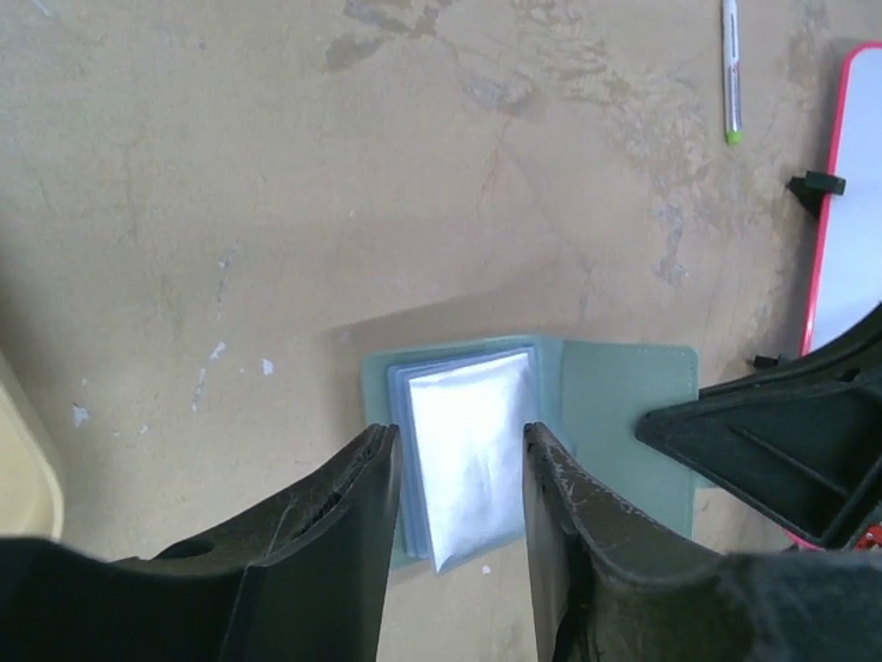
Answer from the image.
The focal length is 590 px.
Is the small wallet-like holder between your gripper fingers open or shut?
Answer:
Open
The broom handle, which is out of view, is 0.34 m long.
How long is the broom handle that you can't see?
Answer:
The broom handle is 0.34 m long.
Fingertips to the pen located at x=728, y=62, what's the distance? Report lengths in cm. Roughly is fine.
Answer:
40 centimetres
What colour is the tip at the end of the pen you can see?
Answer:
The tip of the pen is green.
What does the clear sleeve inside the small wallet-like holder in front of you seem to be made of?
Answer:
Clear plastic
